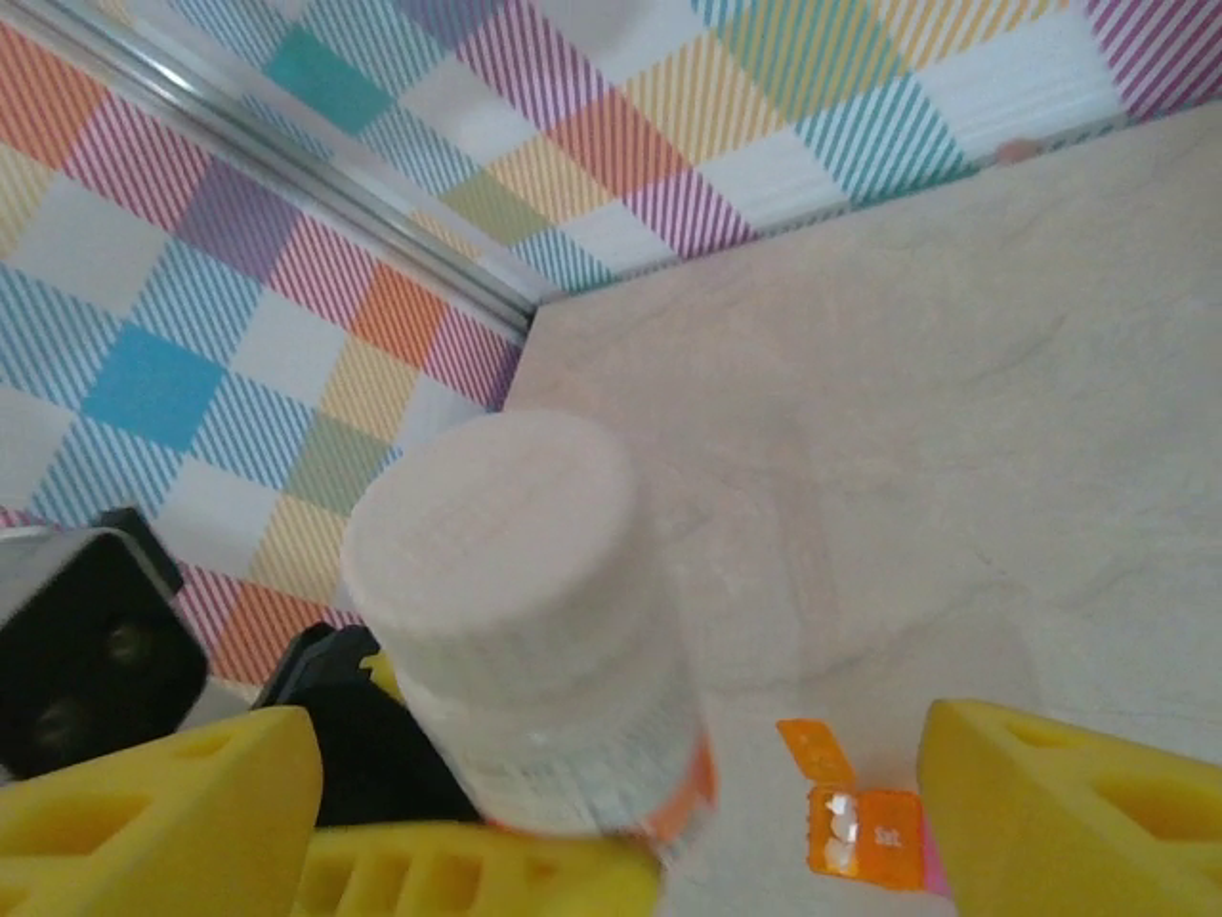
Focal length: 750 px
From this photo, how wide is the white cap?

About 0.037 metres.

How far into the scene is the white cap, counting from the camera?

About 0.090 metres.

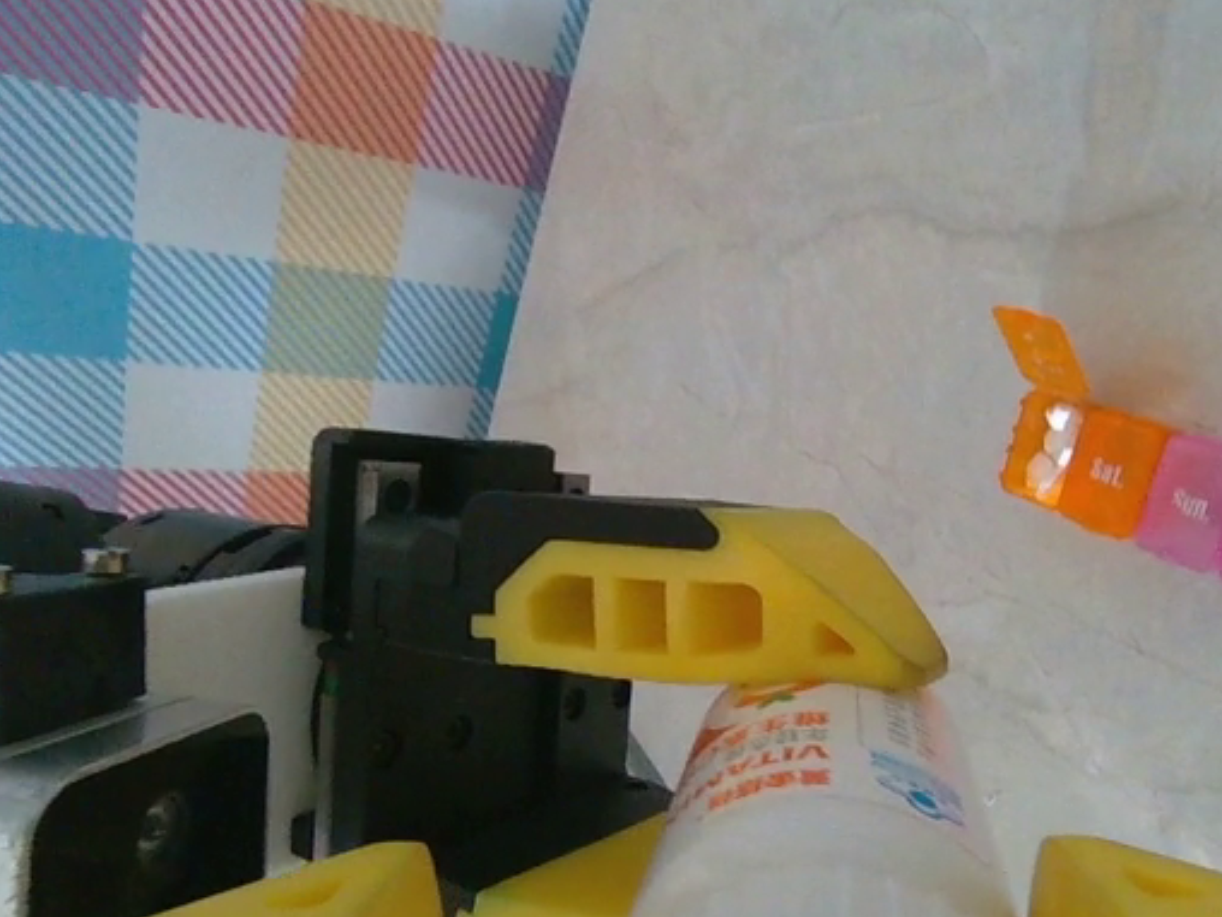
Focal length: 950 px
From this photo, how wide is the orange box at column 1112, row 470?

About 0.027 metres.

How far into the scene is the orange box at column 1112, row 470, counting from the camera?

About 0.314 metres.

